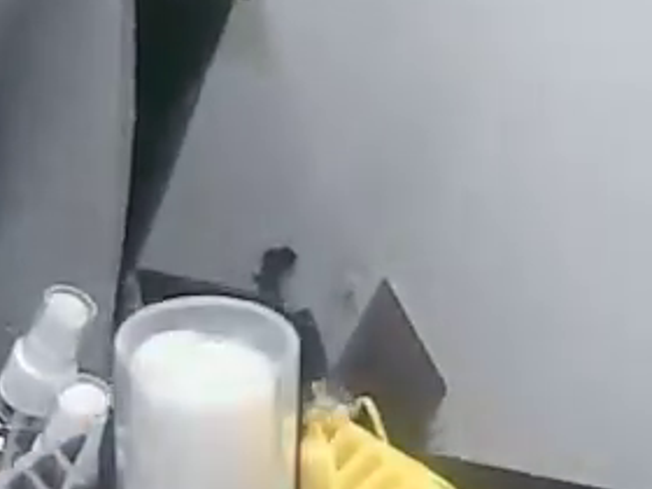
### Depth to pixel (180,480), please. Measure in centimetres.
It's roughly 11.6 centimetres from the lens.

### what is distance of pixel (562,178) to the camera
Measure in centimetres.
I'd say 120.4 centimetres.

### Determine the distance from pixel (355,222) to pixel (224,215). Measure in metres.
I'd say 0.334 metres.

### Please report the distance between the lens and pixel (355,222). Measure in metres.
Approximately 1.615 metres.

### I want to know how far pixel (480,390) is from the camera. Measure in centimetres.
That's 128.0 centimetres.

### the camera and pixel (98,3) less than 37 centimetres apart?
nope

